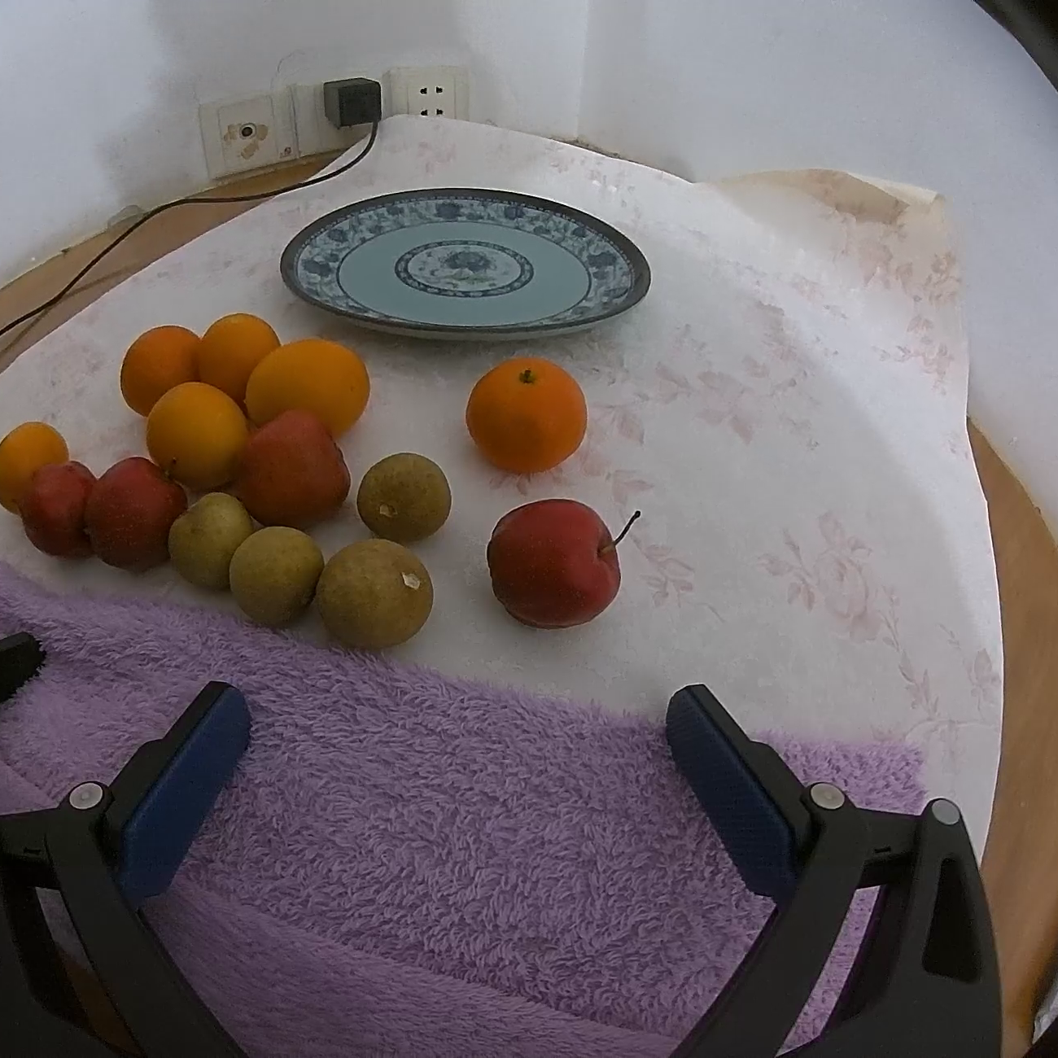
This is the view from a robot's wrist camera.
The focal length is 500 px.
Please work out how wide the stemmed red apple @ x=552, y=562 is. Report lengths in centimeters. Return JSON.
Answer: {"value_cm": 3.0}
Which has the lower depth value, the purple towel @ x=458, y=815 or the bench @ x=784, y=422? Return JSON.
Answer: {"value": "purple towel"}
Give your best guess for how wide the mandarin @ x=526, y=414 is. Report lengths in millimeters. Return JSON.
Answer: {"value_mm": 35}
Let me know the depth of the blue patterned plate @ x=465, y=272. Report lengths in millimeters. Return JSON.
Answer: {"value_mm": 218}
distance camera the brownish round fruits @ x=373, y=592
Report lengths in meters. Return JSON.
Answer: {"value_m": 0.108}
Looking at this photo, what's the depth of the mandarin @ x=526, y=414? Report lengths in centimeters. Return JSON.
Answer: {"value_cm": 13.4}
